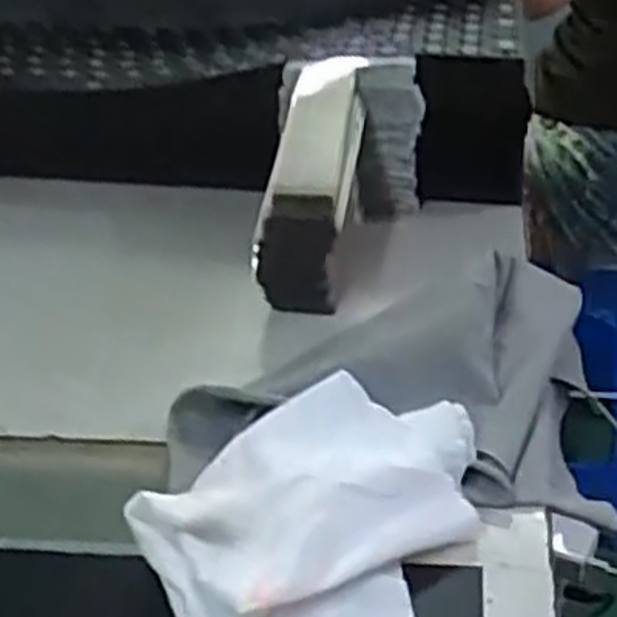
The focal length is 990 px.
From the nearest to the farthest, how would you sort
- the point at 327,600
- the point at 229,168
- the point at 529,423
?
the point at 327,600, the point at 529,423, the point at 229,168

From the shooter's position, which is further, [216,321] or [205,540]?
[216,321]

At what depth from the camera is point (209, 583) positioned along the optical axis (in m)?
0.319

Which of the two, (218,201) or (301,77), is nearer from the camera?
(301,77)

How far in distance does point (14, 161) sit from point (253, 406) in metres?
0.304

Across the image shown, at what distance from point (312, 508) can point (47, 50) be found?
412 mm

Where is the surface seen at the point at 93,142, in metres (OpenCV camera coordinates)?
(-0.125, -0.096, 0.599)

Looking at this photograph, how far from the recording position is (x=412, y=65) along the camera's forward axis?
0.525 metres

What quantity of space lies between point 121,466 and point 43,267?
18.4cm

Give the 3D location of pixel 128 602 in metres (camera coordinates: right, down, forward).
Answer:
(-0.059, 0.097, 0.328)

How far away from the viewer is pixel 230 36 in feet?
2.068

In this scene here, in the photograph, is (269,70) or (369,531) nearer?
(369,531)

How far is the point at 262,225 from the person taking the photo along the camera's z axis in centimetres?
45.6

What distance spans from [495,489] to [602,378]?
1.098 metres

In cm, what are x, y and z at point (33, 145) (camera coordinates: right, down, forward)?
(-16.3, -9.6, 61.1)

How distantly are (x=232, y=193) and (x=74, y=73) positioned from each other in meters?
0.117

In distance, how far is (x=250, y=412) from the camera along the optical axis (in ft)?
1.304

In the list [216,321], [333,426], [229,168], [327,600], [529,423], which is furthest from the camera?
[229,168]

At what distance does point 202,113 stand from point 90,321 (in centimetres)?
13.7

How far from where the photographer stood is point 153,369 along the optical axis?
1.570 feet

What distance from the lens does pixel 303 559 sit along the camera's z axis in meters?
0.318

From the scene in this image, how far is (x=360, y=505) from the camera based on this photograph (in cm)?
33.2

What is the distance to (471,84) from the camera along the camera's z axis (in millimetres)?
536
